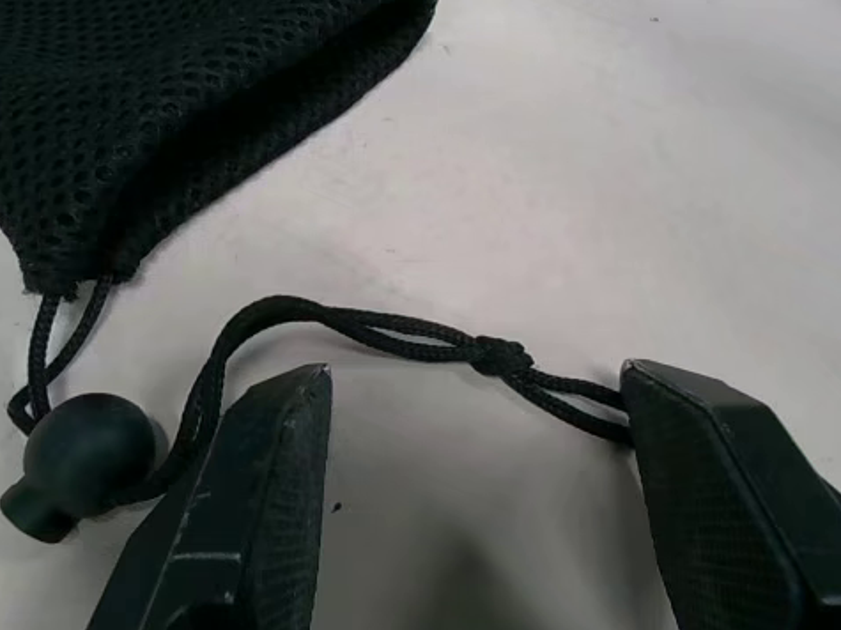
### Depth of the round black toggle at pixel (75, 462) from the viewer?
8.8 centimeters.

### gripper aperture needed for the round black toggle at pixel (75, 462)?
1.4 centimeters.

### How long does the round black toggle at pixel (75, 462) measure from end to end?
2.2 centimeters.

